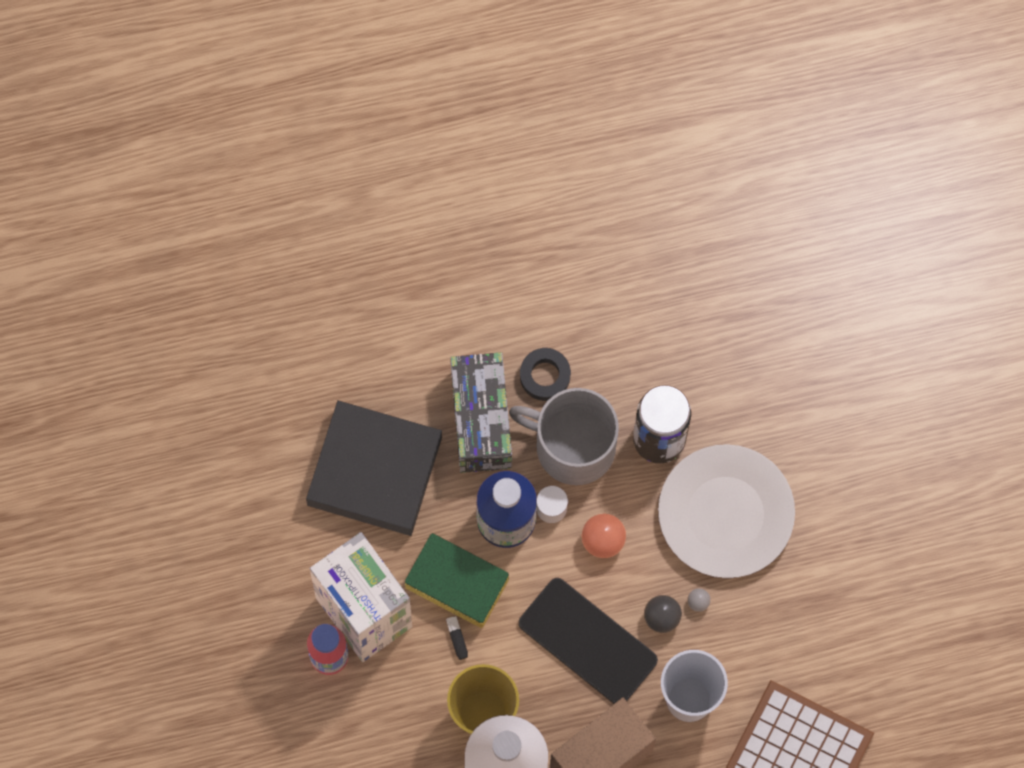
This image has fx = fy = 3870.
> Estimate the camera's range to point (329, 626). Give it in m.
4.24 m
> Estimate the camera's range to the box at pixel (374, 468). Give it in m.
4.36 m
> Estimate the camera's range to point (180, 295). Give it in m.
4.45 m
